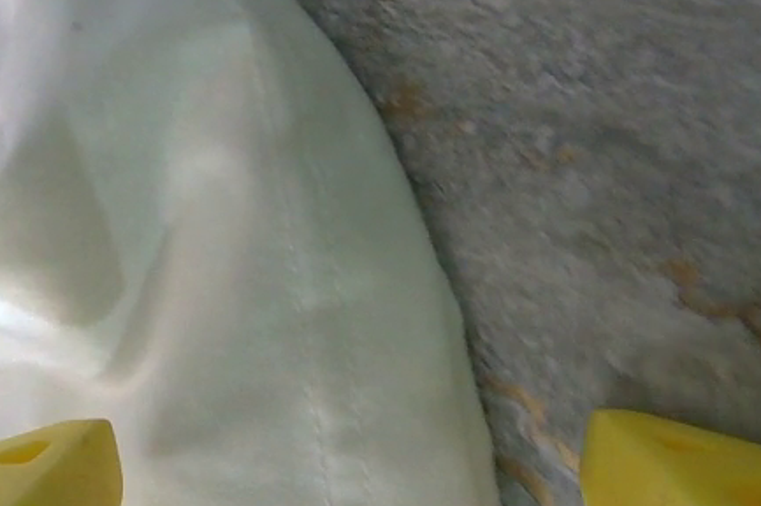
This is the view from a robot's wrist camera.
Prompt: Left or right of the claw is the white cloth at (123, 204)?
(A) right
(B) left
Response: (B) left

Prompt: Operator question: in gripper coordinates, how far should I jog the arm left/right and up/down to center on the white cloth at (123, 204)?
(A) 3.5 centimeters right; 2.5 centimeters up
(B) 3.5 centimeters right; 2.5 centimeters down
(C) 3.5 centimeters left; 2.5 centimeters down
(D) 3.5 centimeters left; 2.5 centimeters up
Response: (D) 3.5 centimeters left; 2.5 centimeters up

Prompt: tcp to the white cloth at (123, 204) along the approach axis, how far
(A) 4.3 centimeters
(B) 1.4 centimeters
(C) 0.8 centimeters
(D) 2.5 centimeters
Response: (D) 2.5 centimeters

